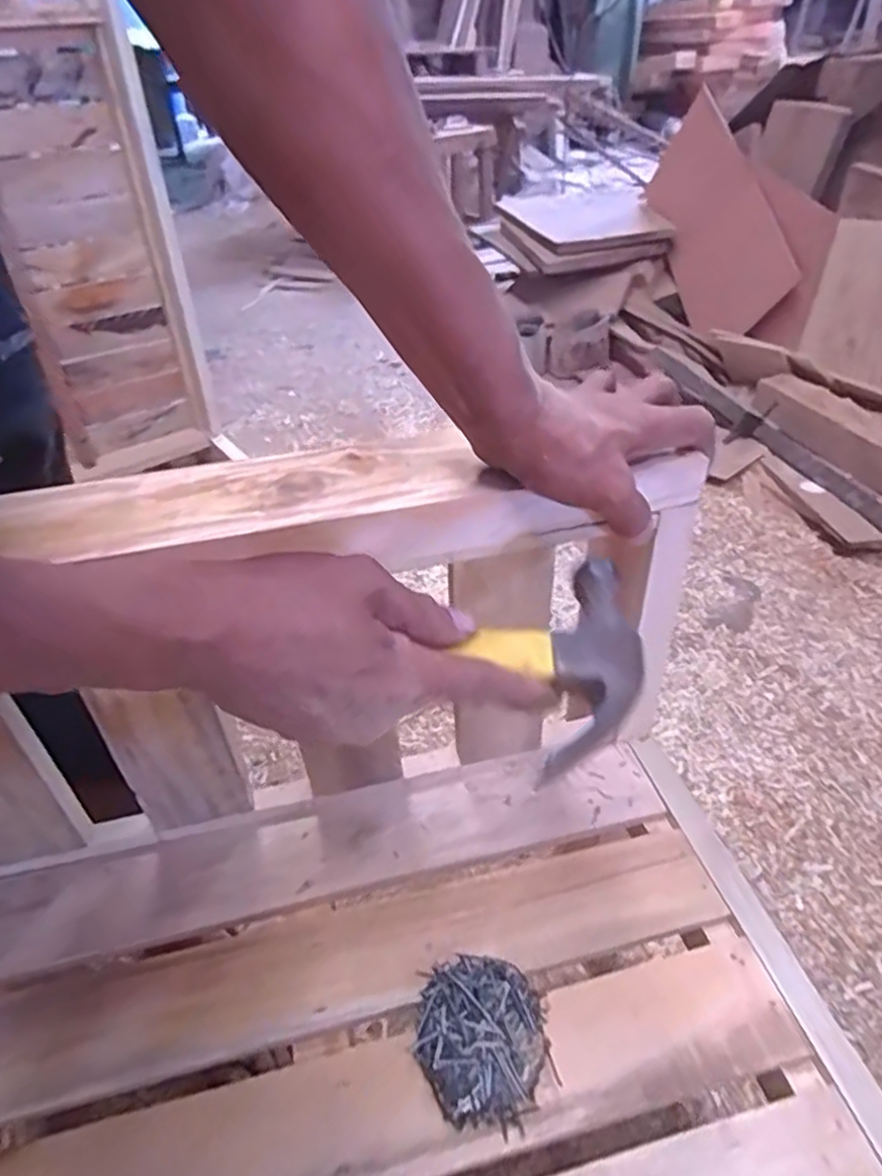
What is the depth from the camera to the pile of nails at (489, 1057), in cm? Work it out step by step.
Edges: (473, 954), (473, 1127)
Real size across the line of sight ≈ 10.1 cm
Size in the image = 1127 − 954 = 173 px
Focal length ≈ 680 px
Depth = focal length × real size / size in the image = 680 × 10.1 / 173 = 39.7 cm
